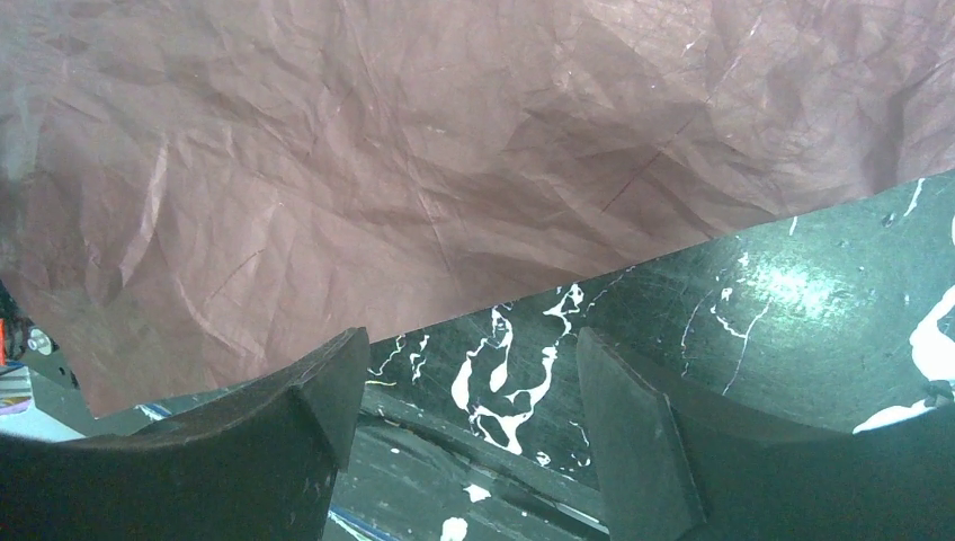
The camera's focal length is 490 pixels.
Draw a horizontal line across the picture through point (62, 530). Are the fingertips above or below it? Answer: The fingertips appear above point (62, 530) in the picture.
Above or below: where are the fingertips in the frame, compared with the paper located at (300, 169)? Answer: The fingertips appear below the paper located at (300, 169) in the frame.
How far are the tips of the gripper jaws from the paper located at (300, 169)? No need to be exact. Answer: Around 11cm to the paper located at (300, 169).
